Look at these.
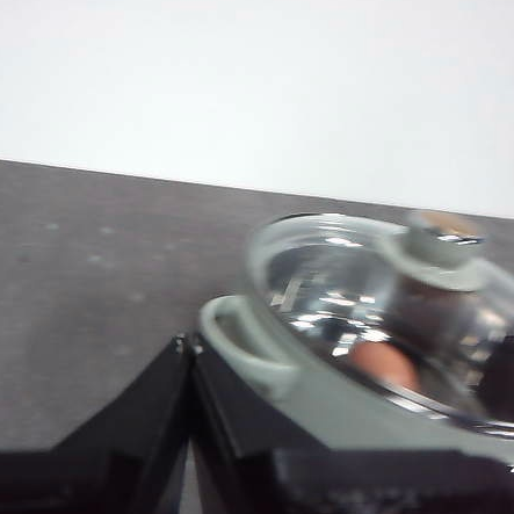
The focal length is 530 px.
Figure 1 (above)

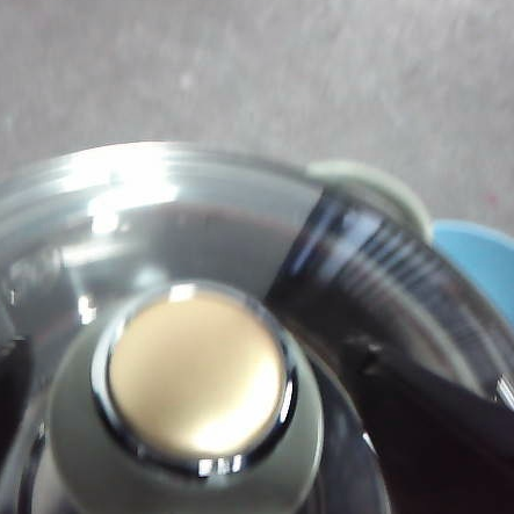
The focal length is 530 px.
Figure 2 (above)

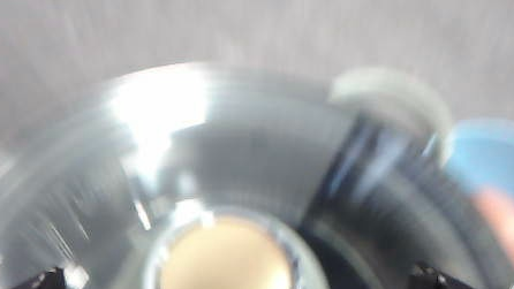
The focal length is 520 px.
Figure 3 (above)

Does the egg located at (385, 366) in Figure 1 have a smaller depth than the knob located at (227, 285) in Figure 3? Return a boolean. False
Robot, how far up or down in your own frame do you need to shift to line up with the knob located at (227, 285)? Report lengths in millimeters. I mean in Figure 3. down: 10
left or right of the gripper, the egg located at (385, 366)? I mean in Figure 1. right
